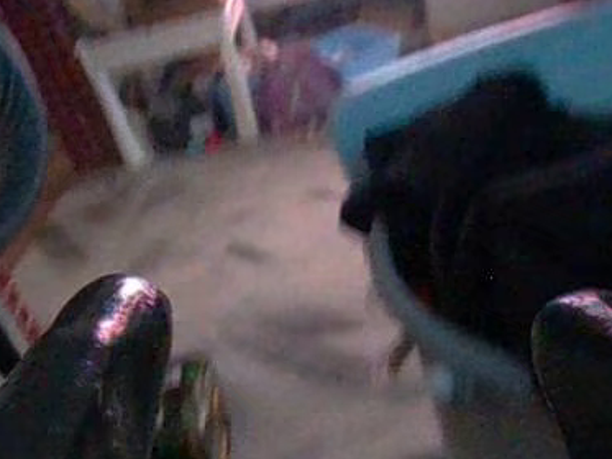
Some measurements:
Q: Is pixel (196, 409) more remote from the camera than pixel (411, 204)? (Y/N)
A: Y.
Q: Is pixel (114, 369) more remote from the camera than pixel (284, 456)? (Y/N)
A: N.
Q: Is pixel (2, 322) more remote from the camera than pixel (575, 440)? (Y/N)
A: Y.
Q: I'd like the distance from the camera to pixel (9, 389). In millimetres, please. Tell me briefly.
A: Around 69 mm.
Q: how far away is pixel (575, 440) from pixel (411, 204)
In millimetres, please. Tell me briefly.
A: Around 330 mm, point to point.
Q: What is the distance between pixel (196, 409) and pixel (284, 456), measured point to point? In millimetres, please. Tell me briefly.
A: Straight line: 175 mm.
Q: Estimate the true distance between pixel (114, 369) and pixel (9, 389). In millimetres, please. Tell me briefly.
A: It comes to 11 mm.
